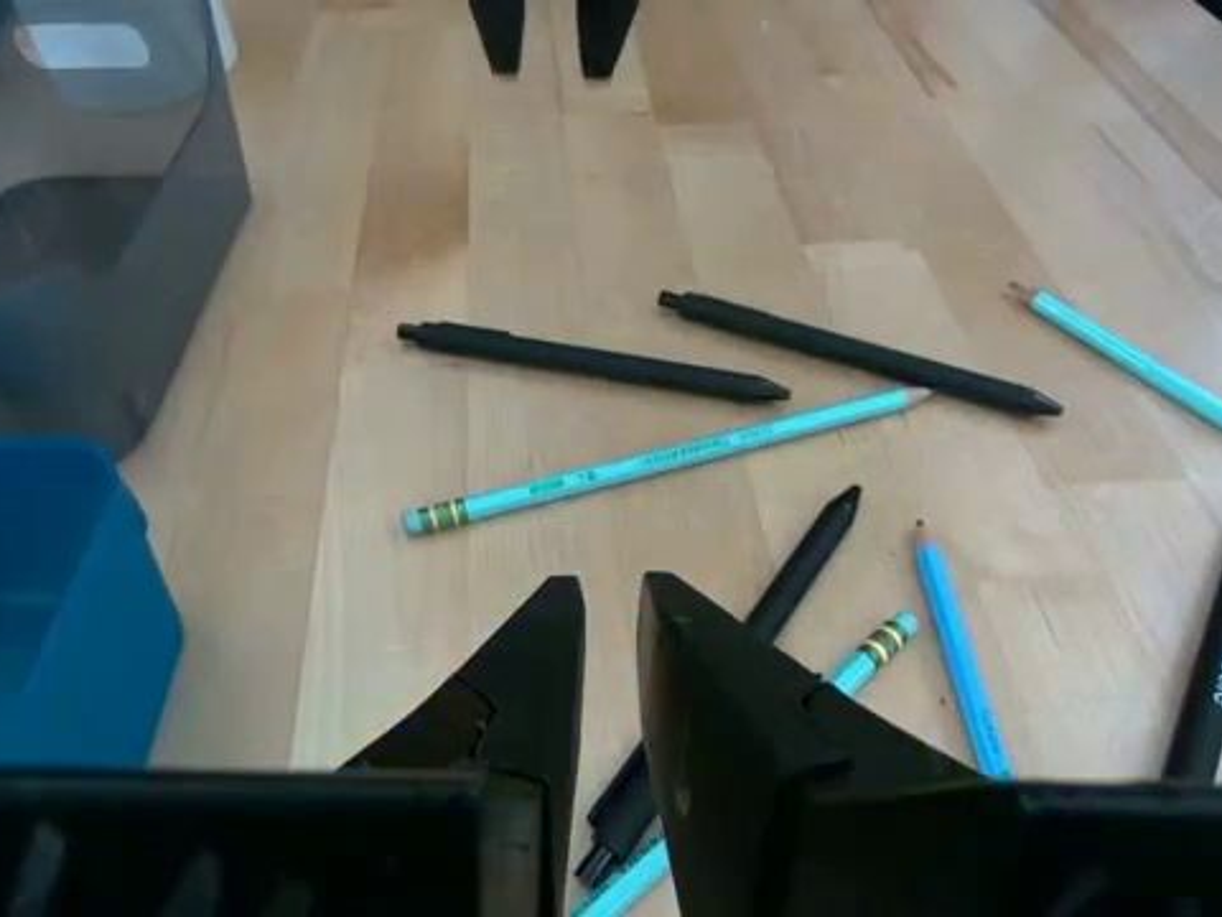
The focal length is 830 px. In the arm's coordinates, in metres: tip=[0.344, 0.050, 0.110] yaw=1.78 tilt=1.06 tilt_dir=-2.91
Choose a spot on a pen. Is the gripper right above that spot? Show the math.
Pen: at (798, 566)
Going straight down, the gripper lands at: (603, 863)
Error right in the picture ~ 0.062 m
Error up in the picture ~ 0.080 m
Picture right, in the arm's axes = (cos(yaw), sin(yaw)) = (cos(1.78), sin(1.78)) = (-0.208, 0.978)
Picture up, in the arm's axes = (-sin(yaw), cos(yaw)) = (-0.978, -0.208)
Move = error right * picture right + error up * picture up = 0.062 * (-0.208, 0.978) + 0.080 * (-0.978, -0.208) = (-0.091, 0.044) m
New position = tip + move = (0.344, 0.050) + (-0.091, 0.044) = (0.253, 0.094) m
Distance to move = sqrt((-0.091)**2 + 0.044**2) = 0.101 m
Lined up (within 0.02 m)? 0.101 >= 0.02, so no
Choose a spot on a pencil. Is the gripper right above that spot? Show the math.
Pencil: at (948, 648)
Going straight down, the gripper lands at: (603, 863)
Error right in the picture ~ 0.100 m
Error up in the picture ~ 0.054 m
Picture right, in the arm's axes = (cos(yaw), sin(yaw)) = (cos(1.78), sin(1.78)) = (-0.208, 0.978)
Picture up, in the arm's axes = (-sin(yaw), cos(yaw)) = (-0.978, -0.208)
Move = error right * picture right + error up * picture up = 0.100 * (-0.208, 0.978) + 0.054 * (-0.978, -0.208) = (-0.074, 0.087) m
New position = tip + move = (0.344, 0.050) + (-0.074, 0.087) = (0.270, 0.137) m
Distance to move = sqrt((-0.074)**2 + 0.087**2) = 0.114 m
Lined up (within 0.02 m)? 0.114 >= 0.02, so no
